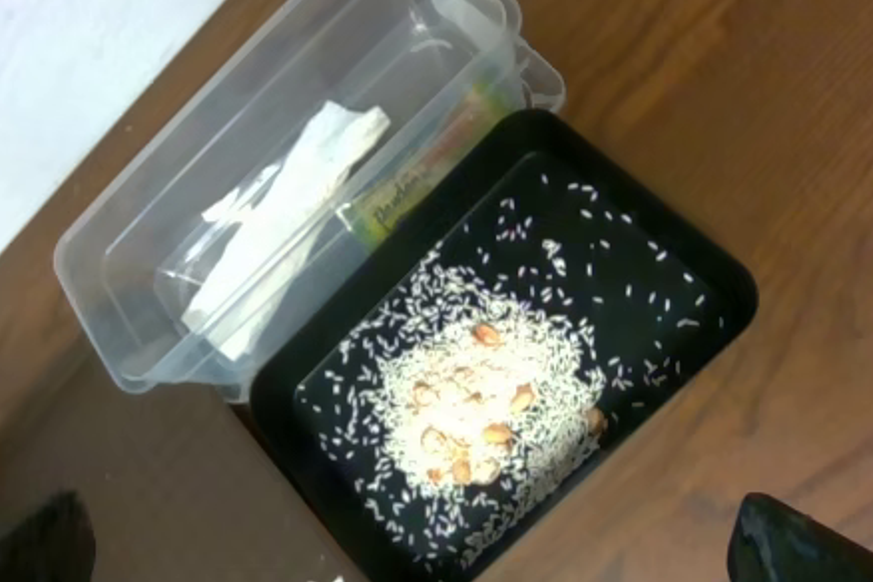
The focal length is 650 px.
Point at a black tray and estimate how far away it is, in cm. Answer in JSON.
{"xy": [658, 264], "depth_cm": 38.7}
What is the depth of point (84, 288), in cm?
41.4
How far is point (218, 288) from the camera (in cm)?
47.6
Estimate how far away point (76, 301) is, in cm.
40.2
